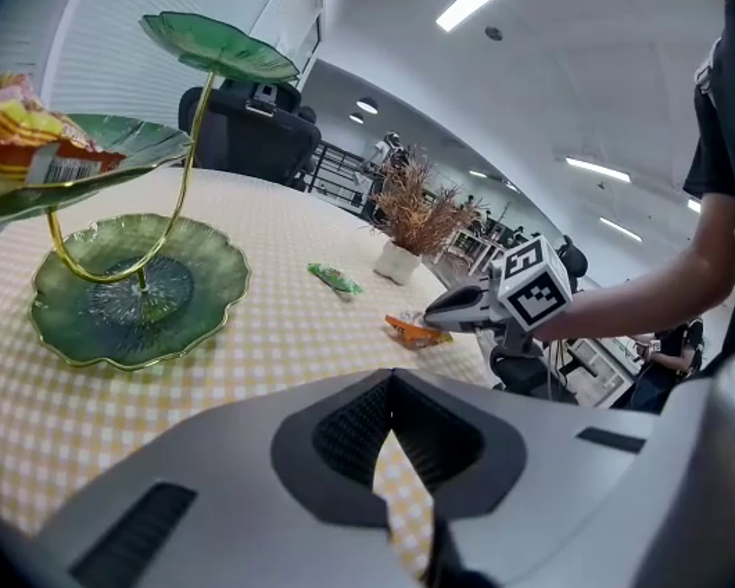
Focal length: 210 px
[INFO] estimated 3D distance, point (558, 272) to point (444, 348) (millimeters): 227
[INFO] estimated 3D distance, point (466, 321) to point (419, 81) (millimeters): 3996
[INFO] estimated 3D distance, point (291, 233) to point (250, 200) (millimeters): 207
[INFO] point (466, 321) distance from lens (millimeters): 262
[INFO] point (444, 348) range from camera (millimeters): 353
[INFO] point (551, 158) depth value (millimeters): 2748
[INFO] point (291, 233) depth value (millimeters): 467
[INFO] depth reading for point (558, 272) (millimeters): 172
